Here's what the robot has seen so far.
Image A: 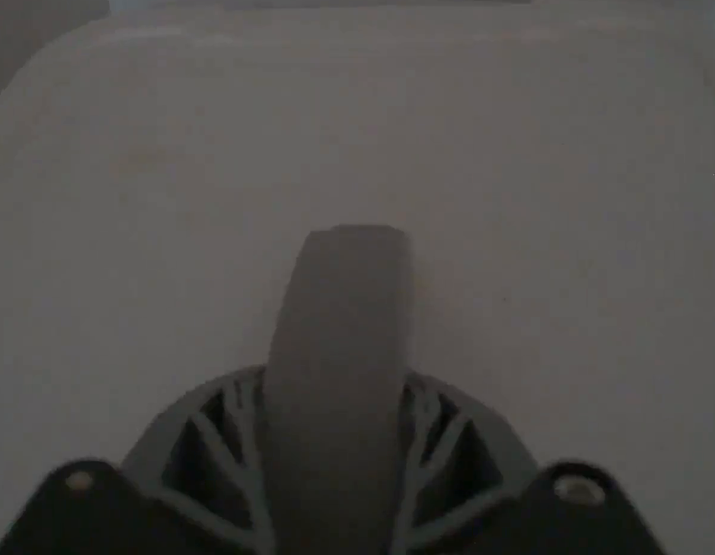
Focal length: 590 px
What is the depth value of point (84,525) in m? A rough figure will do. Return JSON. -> {"estimate_m": 0.07}
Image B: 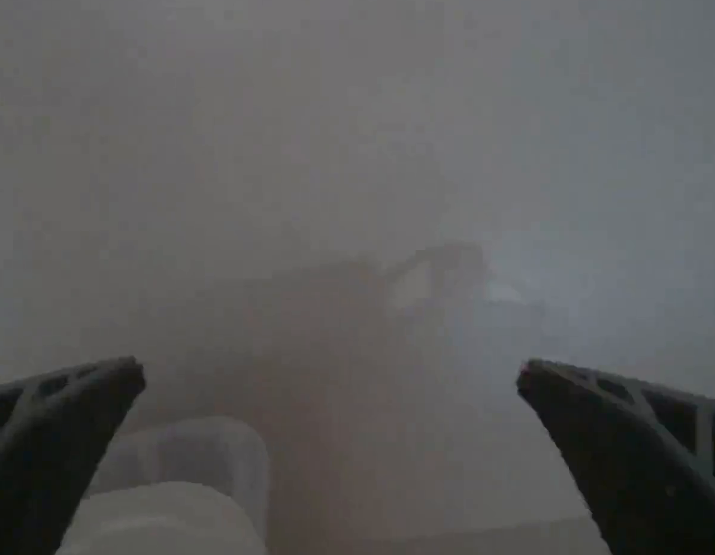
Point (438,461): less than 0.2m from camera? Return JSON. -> {"estimate": false}
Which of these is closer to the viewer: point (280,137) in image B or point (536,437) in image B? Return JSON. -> {"estimate": "point (280,137) in image B"}
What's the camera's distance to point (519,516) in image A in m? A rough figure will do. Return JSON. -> {"estimate_m": 0.08}
